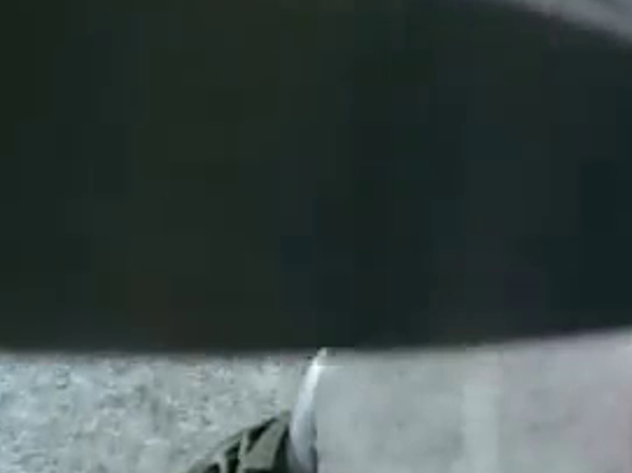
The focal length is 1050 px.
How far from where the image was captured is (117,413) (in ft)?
1.07

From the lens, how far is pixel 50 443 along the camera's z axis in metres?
0.32

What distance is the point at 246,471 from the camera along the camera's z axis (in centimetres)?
11.4

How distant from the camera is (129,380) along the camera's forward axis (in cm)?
33.6

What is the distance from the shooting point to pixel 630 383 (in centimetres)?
10.1

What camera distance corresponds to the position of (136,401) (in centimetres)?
32.9

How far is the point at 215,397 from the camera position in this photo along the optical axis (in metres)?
0.33

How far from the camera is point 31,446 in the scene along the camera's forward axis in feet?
1.04
